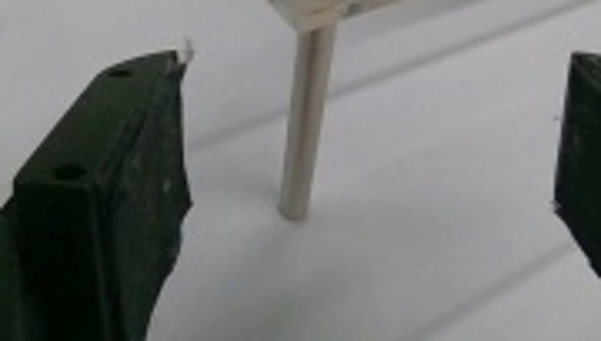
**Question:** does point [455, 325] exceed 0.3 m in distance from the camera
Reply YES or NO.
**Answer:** NO

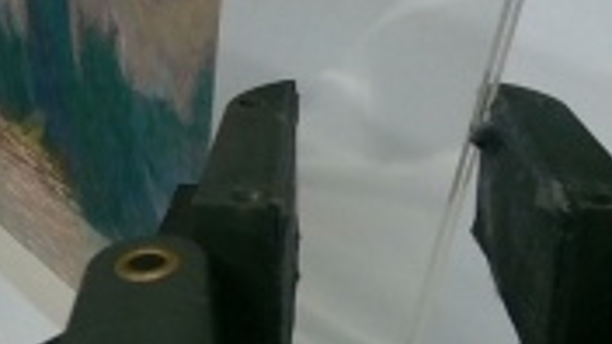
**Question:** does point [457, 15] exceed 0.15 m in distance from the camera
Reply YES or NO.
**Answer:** NO

